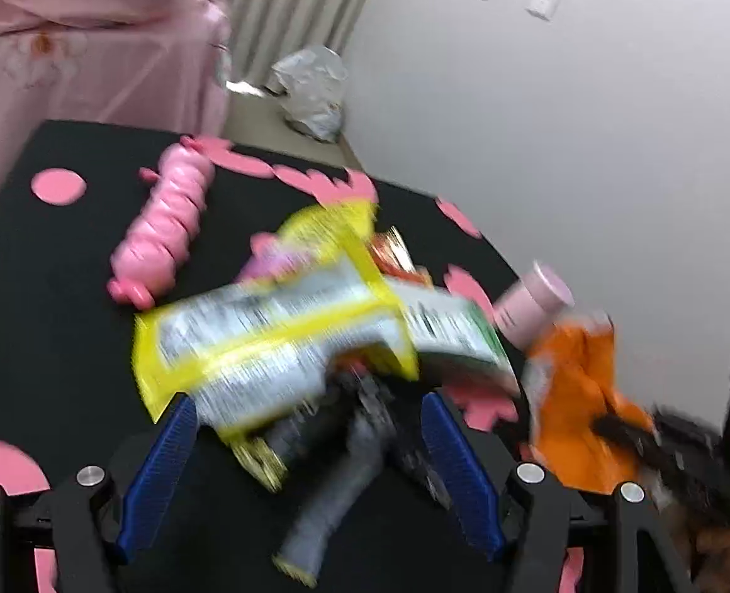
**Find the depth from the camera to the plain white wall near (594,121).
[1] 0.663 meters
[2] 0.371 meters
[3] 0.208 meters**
1

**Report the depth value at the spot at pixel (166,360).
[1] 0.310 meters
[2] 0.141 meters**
2

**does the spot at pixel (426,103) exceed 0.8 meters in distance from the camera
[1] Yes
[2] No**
1

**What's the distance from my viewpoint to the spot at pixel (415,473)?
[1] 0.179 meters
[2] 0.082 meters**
1

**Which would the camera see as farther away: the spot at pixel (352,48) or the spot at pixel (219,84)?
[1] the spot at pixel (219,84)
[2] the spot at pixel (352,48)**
2

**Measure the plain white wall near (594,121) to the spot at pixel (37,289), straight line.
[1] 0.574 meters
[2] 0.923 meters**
2

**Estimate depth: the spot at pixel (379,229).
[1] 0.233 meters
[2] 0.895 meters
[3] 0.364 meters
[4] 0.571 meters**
3

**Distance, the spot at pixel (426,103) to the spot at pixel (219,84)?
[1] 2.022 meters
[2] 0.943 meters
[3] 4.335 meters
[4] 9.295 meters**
2

